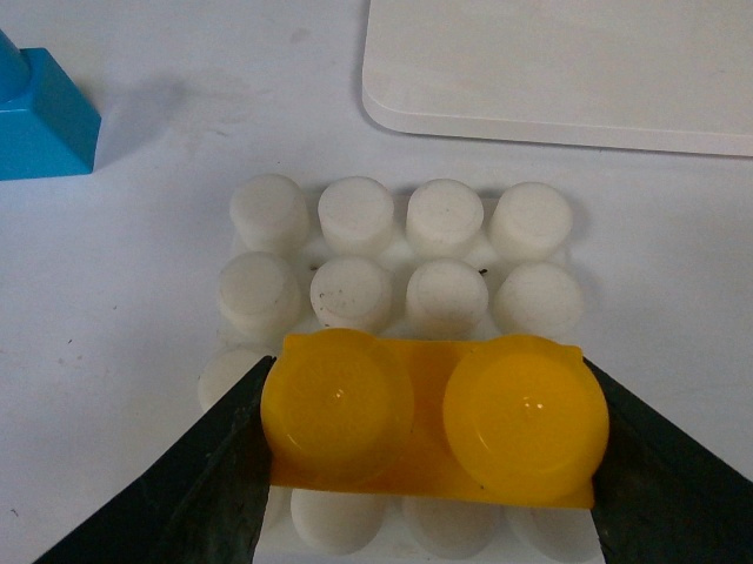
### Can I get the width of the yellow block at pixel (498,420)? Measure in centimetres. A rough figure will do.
3 centimetres

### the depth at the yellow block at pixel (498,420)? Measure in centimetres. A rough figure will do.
7 centimetres

